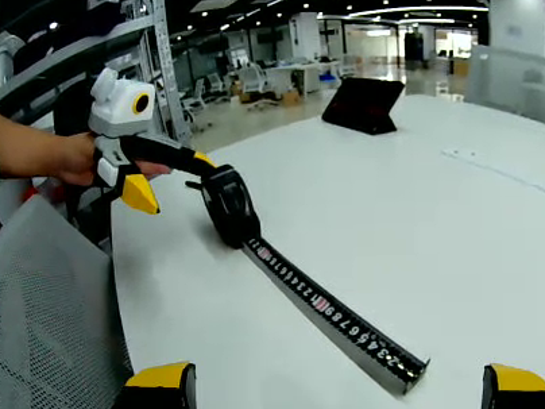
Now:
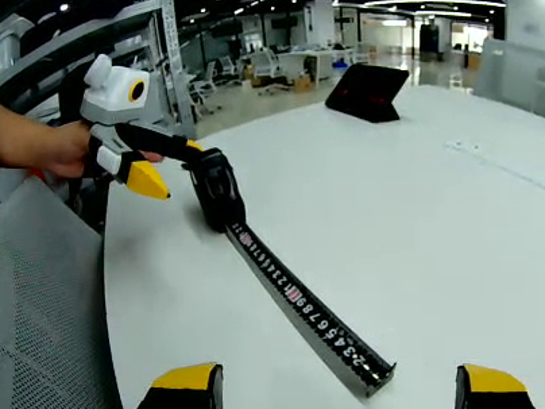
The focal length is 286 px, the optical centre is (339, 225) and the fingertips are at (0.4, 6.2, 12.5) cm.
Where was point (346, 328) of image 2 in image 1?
[377, 332]
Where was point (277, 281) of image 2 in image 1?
[302, 292]
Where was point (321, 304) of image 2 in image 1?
[350, 311]
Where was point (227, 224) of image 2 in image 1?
[243, 240]
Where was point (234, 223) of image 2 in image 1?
[250, 238]
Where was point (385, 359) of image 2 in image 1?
[418, 357]
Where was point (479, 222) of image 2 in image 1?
[484, 225]
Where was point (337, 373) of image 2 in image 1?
[372, 374]
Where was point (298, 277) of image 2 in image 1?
[324, 287]
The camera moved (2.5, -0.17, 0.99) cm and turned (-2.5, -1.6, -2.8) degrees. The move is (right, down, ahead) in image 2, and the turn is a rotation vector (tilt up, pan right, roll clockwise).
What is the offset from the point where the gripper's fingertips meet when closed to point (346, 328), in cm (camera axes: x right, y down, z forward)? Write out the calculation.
Match in image 1: (377, 332)
Lens distortion: small
Without the rotation = (377, 332) rotated by (2.5, 1.6, 2.8) degrees = (380, 320)
Parallax in x = 380 - 346 = 34 px
Pixels from centre = 380 - 339 = 41 px
Depth = (focal length × move right - pixels from centre × move ahead) / parallax = (286 × 2.5 - 41 × 0.99) / 34 = (715 - 40.59) / 34 = 674.41 / 34 = 19.8 cm
Right of the camera ≈ 0.5 cm
Down from the camera ≈ 7.5 cm
Offset = (right, down, depth) - fingertips = (0.5, 7.5, 19.8) - (0.4, 6.2, 12.5) = (0.1, 1.3, 7.3) cm
Between the fingers? no
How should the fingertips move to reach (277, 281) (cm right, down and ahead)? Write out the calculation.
Match in image 1: (302, 292)
Lens distortion: small
Without the rotation = (302, 292) rotated by (2.5, 1.6, 2.8) degrees = (308, 277)
Parallax in x = 308 - 277 = 31 px
Pixels from centre = 308 - 339 = -31 px
Depth = (focal length × move right - pixels from centre × move ahead) / parallax = (286 × 2.5 - (-31) × 0.99) / 31 = (715 - (-30.69)) / 31 = 745.69 / 31 = 24.1 cm
Right of the camera ≈ -5.4 cm
Down from the camera ≈ 4.8 cm
Offset = (right, down, depth) - fingertips = (-5.4, 4.8, 24.1) - (0.4, 6.2, 12.5) = (-5.8, -1.4, 11.6) cm
Between the fingers? no
